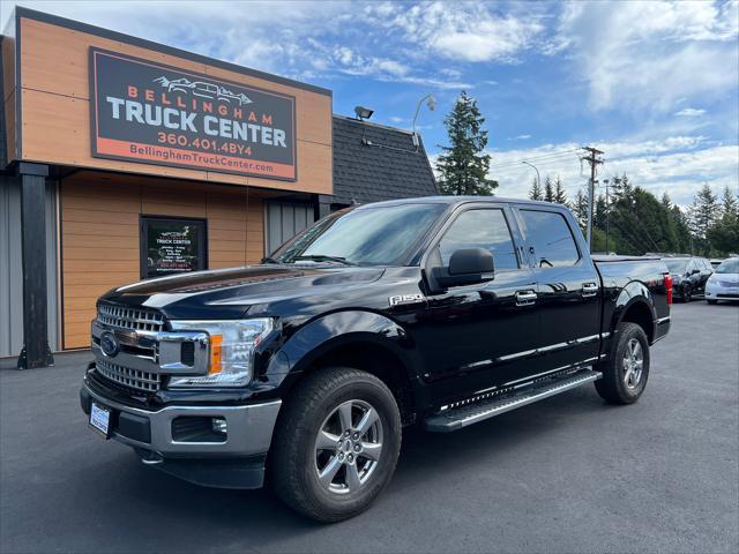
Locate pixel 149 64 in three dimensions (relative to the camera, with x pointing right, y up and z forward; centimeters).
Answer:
(-344, 334, 884)

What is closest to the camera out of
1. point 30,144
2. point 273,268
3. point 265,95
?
point 273,268

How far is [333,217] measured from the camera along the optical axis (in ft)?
16.4

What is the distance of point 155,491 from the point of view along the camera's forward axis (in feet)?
12.2

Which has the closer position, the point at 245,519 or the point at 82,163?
the point at 245,519

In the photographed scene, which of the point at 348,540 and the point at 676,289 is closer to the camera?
the point at 348,540

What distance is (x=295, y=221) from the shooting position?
1257 cm

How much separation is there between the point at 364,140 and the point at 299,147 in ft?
9.66

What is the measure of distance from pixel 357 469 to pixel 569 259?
2.90 metres

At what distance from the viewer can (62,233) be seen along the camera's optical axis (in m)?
9.39

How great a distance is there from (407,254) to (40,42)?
6895 millimetres

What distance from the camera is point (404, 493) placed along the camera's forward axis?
3.66m

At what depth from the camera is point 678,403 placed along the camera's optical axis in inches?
231

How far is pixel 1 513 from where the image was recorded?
3445 millimetres

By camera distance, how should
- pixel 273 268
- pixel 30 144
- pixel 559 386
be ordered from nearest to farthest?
pixel 273 268 → pixel 559 386 → pixel 30 144

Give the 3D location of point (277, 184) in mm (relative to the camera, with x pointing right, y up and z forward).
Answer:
(-1698, 1719, 10445)

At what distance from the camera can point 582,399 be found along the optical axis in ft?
19.9

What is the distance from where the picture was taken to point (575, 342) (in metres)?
4.98

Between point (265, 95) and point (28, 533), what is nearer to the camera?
point (28, 533)

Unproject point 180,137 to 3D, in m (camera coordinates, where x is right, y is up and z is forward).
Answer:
(-3.07, 2.26, 9.17)

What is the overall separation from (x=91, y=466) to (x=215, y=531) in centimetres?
158

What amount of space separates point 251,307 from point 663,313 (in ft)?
16.9

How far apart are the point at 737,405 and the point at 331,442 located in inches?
187
